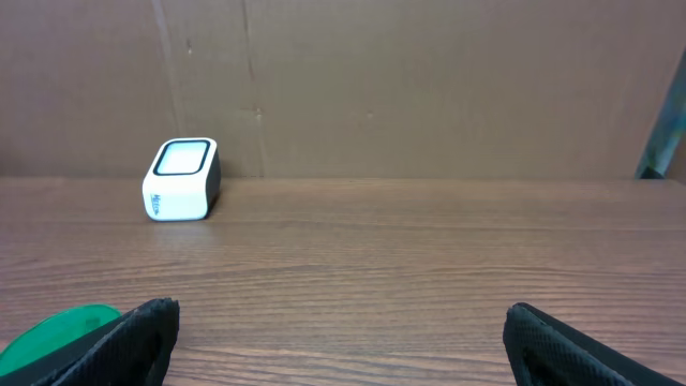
the green lid in-plane end effector correction (centimetres; positive means right and down)	-17.4, 10.1
forward gripper travel left to the green lid (centimetres)	9.8
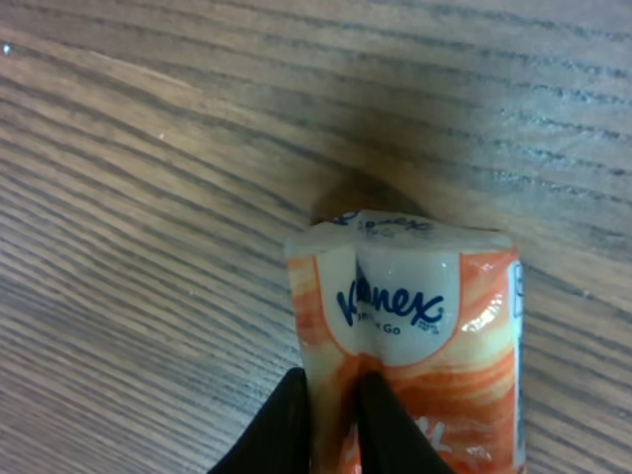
the orange-and-white Kleenex tissue pack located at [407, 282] in-plane end effector correction (centimetres; positive means right and down)	1.5, -2.4
forward gripper travel left to the orange-and-white Kleenex tissue pack (centimetres)	0.7
